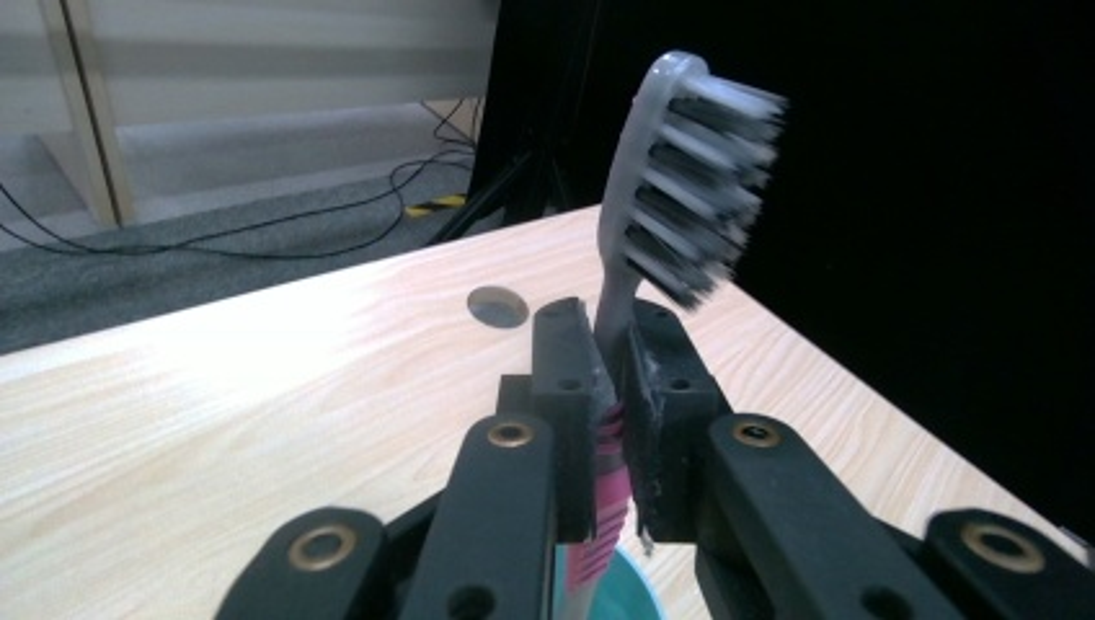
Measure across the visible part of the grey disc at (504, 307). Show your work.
Physical size ~ 4.6 cm
Opposite edges: (468, 307), (525, 307)
Size in the image = 525 - 468 = 57 px
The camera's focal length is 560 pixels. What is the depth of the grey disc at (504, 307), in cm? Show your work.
Depth = focal length * physical size / size in the image = 560 * 4.6 / 57 = 45.2 cm
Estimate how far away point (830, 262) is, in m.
1.00
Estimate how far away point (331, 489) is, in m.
0.30
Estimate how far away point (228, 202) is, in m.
1.50
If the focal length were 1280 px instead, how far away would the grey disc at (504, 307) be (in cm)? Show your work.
Depth = focal length * physical size / size in the image = 1280 * 4.6 / 57 = 103.3 cm
